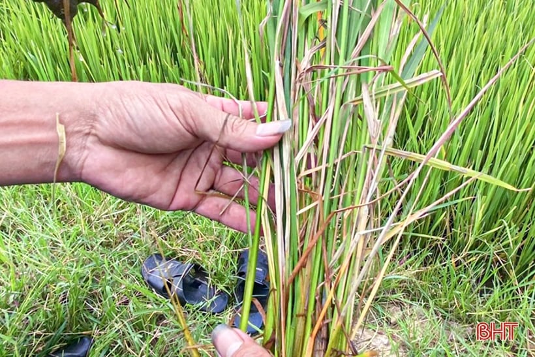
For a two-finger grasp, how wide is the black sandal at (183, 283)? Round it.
About 0.1m.
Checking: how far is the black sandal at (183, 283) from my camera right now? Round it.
About 1.9m.
